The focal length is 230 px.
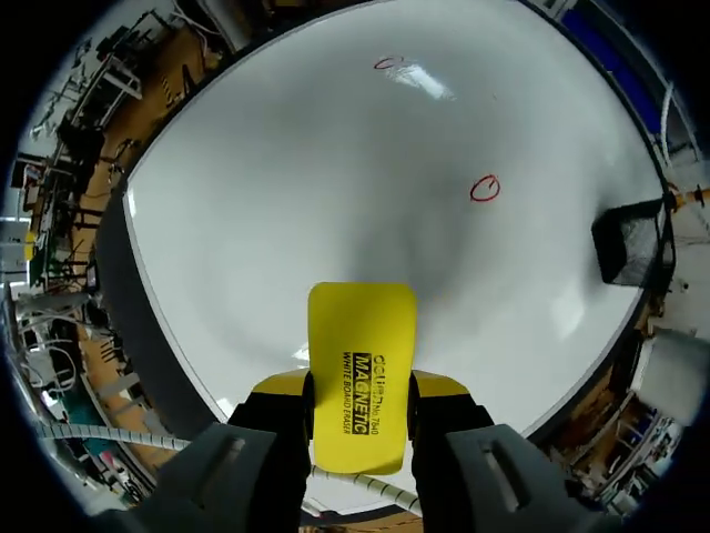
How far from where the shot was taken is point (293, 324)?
0.185 m

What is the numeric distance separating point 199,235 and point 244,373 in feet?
0.465

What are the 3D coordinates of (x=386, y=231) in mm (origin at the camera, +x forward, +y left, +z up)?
(177, -20, 31)

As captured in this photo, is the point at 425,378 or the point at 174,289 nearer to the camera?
the point at 425,378

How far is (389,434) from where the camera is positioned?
0.288 ft

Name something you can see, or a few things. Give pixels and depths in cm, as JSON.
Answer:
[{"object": "eraser", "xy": [362, 378], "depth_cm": 9.0}]

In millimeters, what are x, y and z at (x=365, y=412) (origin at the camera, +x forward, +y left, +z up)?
(89, -2, -61)

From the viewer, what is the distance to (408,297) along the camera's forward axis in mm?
94

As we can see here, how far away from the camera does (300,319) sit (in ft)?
0.604

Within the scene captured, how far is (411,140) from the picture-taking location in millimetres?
172

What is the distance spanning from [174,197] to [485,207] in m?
0.315

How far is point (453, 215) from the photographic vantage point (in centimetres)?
17.2

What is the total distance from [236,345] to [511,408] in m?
0.282

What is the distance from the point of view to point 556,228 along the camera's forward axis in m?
0.164

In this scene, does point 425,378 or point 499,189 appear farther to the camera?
point 499,189

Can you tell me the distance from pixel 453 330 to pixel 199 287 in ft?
0.779

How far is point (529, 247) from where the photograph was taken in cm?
16.8

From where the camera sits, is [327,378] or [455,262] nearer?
[327,378]
